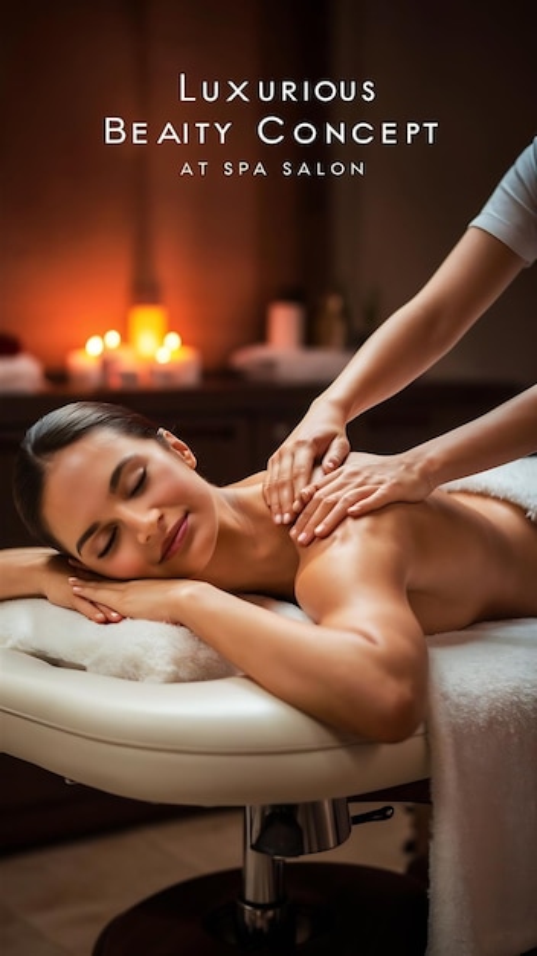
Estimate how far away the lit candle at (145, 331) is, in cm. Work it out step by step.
Opposite edges: (147, 303), (147, 358)
Physical span ≈ 13.5 cm
Span in pixels = 358 − 303 = 55 px
Focal length ≈ 1290 px
Depth = focal length × physical span / span in pixels = 1290 × 13.5 / 55 = 316.6 cm
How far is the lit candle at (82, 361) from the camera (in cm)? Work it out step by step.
Opposite edges: (91, 336), (91, 387)
Physical span ≈ 11.6 cm
Span in pixels = 387 − 336 = 51 px
Depth = focal length × physical span / span in pixels = 1290 × 11.6 / 51 = 293.4 cm
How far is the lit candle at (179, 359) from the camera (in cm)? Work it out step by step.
Opposite edges: (173, 331), (173, 387)
Physical span ≈ 12.8 cm
Span in pixels = 387 − 331 = 56 px
Depth = focal length × physical span / span in pixels = 1290 × 12.8 / 56 = 294.9 cm
